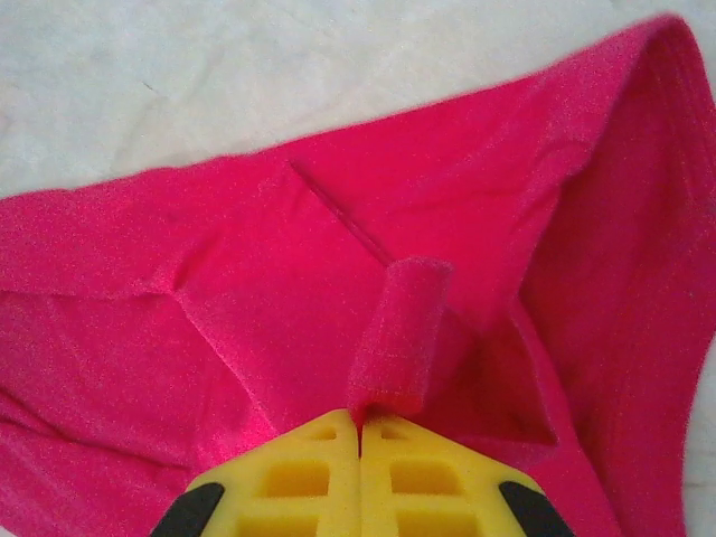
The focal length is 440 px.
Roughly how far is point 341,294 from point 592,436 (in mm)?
114

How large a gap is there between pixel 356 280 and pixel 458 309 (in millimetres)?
51

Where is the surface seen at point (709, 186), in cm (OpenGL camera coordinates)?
(11.5, 2.7, -14.0)

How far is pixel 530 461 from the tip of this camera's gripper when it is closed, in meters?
0.091

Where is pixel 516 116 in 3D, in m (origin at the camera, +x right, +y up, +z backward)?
(0.064, 0.060, -0.172)

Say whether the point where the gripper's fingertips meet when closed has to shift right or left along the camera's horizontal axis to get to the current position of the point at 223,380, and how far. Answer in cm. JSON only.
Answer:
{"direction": "left", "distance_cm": 7.4}

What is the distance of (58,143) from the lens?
34.8 centimetres

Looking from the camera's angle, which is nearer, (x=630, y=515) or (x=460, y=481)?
(x=460, y=481)

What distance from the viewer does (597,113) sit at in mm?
151

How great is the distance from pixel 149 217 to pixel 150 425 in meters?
0.130

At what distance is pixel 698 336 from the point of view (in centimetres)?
14.1

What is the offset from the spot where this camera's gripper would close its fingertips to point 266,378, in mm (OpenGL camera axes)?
(-42, -16, -113)

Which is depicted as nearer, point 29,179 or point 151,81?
point 151,81

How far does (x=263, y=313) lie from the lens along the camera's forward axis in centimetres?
22.1

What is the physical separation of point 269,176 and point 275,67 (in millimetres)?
60

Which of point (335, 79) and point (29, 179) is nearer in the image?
point (335, 79)

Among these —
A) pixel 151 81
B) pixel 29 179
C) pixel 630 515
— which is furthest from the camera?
pixel 29 179

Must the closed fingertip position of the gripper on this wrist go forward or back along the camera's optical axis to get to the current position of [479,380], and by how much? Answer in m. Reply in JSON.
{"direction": "forward", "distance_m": 0.077}

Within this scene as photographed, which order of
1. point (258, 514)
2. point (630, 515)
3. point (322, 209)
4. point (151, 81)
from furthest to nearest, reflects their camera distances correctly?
point (151, 81)
point (322, 209)
point (630, 515)
point (258, 514)

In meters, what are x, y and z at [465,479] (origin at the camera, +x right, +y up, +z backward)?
(0.017, -0.031, -0.065)

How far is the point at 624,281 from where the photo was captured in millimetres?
154

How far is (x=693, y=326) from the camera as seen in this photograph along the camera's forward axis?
142 mm

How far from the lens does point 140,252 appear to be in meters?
0.279

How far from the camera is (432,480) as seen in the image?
7.2cm

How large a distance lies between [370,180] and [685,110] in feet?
0.389

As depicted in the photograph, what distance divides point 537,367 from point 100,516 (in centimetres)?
29.2

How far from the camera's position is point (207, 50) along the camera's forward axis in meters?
0.263
